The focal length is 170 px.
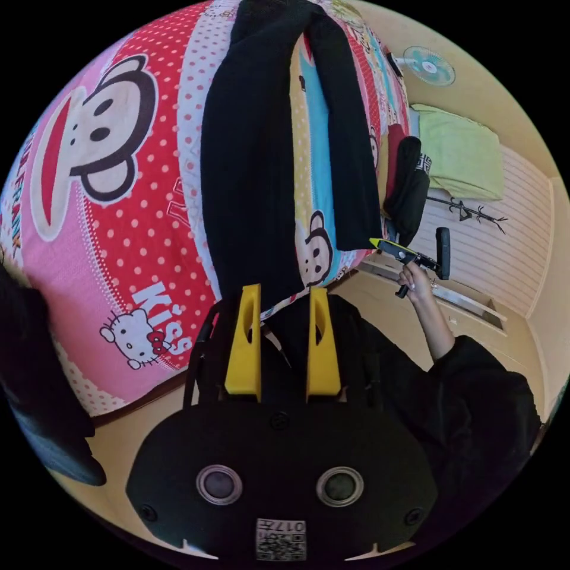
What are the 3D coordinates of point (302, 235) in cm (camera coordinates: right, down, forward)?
(2.4, -9.5, 27.4)

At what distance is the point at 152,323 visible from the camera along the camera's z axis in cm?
14.9

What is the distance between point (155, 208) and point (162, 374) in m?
0.22

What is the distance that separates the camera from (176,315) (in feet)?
0.55

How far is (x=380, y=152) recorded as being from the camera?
388 mm

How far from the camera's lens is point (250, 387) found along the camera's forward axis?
0.06 meters

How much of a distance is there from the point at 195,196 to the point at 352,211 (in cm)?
28.9

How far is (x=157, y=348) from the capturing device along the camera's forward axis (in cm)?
16.2

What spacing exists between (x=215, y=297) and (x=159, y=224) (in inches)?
4.23

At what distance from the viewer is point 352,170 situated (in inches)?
10.18

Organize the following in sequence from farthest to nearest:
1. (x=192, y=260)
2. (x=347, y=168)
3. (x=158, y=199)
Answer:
1. (x=347, y=168)
2. (x=192, y=260)
3. (x=158, y=199)

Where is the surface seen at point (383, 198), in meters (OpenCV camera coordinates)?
(0.323, -0.316, 0.460)

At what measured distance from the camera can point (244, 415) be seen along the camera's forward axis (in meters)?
0.05

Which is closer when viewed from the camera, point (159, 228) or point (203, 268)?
point (159, 228)

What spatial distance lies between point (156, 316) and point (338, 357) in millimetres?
187

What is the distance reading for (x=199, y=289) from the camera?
180mm

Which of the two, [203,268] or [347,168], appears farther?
[347,168]

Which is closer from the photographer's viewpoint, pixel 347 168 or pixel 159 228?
pixel 159 228

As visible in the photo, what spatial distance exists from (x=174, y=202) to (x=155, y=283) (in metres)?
0.08

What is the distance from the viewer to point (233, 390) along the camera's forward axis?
6.1cm

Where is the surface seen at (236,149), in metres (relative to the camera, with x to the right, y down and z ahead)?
(-0.057, -0.157, 0.140)

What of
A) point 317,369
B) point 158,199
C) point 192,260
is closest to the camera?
point 317,369

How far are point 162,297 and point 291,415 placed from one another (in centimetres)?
17.5
